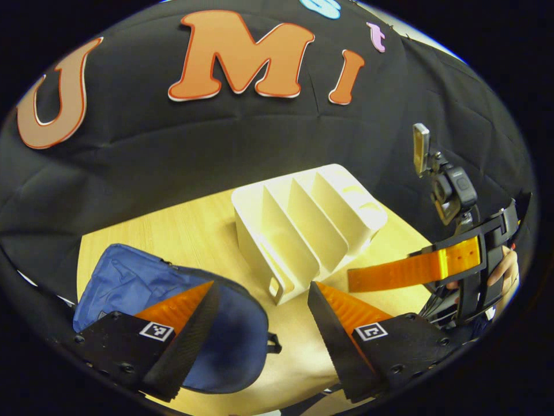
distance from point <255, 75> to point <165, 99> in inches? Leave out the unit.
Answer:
9.0
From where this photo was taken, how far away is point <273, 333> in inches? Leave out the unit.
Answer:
12.4
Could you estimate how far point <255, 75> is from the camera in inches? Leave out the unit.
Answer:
13.8
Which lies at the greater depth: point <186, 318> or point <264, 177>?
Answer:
point <264, 177>
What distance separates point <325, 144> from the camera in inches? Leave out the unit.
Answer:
30.0
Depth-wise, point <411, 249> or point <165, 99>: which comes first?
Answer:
point <165, 99>
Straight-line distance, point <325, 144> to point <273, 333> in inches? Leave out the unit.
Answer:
31.6
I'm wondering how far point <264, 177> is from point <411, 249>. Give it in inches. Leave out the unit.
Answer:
25.9
